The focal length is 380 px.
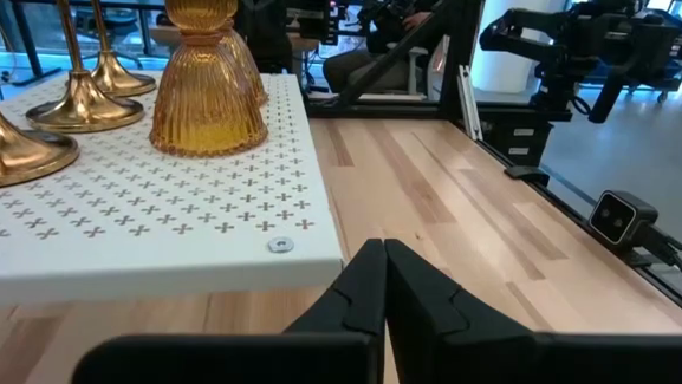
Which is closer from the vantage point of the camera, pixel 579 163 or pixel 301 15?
pixel 301 15

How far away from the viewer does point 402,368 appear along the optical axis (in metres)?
0.082

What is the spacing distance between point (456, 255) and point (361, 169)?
0.219 m

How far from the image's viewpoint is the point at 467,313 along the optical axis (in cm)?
6.4

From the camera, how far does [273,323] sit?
0.306m

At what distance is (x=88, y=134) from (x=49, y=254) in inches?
5.19

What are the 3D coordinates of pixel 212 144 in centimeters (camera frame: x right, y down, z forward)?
(-7.5, -2.8, 22.5)

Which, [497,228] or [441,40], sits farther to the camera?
[441,40]

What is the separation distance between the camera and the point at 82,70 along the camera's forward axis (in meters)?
0.258

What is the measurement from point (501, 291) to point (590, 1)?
733 mm

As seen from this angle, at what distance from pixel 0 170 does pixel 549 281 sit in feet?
1.368

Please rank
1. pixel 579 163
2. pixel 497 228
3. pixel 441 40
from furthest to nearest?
pixel 579 163
pixel 441 40
pixel 497 228

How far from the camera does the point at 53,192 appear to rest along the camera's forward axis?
184 millimetres

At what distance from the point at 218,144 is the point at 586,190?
286.1cm

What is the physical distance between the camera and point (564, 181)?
2.615 m

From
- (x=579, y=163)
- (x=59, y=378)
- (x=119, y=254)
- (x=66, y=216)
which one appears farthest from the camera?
(x=579, y=163)

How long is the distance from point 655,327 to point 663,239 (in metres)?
0.097

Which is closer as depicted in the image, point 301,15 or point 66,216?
point 66,216

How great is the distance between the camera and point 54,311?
30.5 cm

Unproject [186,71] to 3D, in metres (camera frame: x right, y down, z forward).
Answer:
(-0.087, -0.067, 0.216)

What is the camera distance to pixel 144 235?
0.516ft

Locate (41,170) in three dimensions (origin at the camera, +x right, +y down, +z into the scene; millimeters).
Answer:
(-150, -11, 193)

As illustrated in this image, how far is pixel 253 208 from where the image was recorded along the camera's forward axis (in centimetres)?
18.1
